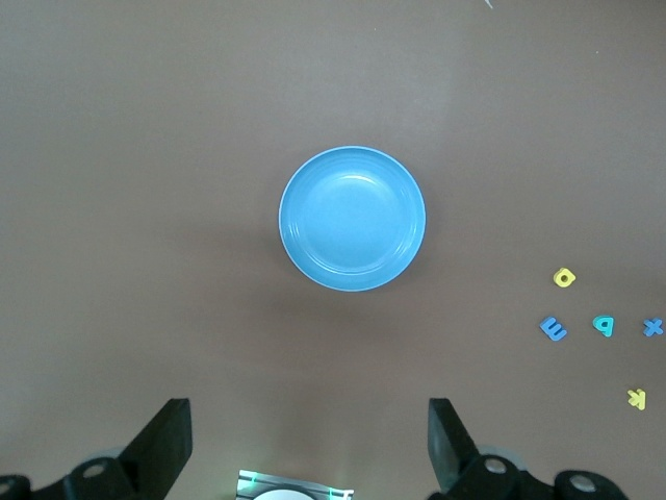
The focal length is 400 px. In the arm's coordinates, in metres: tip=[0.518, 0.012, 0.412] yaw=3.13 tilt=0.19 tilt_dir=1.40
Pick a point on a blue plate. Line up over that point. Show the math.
Blue plate: pixel (352, 208)
Going straight down, the gripper lands at: (337, 219)
Error right in the image ≈ 0.020 m
Error up in the image ≈ 0.015 m
Image right, in the arm's axes = (cos(yaw), sin(yaw)) = (cos(3.13), sin(3.13)) = (-1.000, 0.012)
Image up, in the arm's axes = (-sin(yaw), cos(yaw)) = (-0.012, -1.000)
Move = error right * image right + error up * image up = 0.020 * (-1.000, 0.012) + 0.015 * (-0.012, -1.000) = (-0.020, -0.015) m
New position = tip + move = (0.518, 0.012) + (-0.020, -0.015) = (0.498, -0.003) m
Length of the move = sqrt((-0.020)^2 + (-0.015)^2) = 0.025 m
Lined up before the move (within 0.02 m)? 0.025 >= 0.02, so no
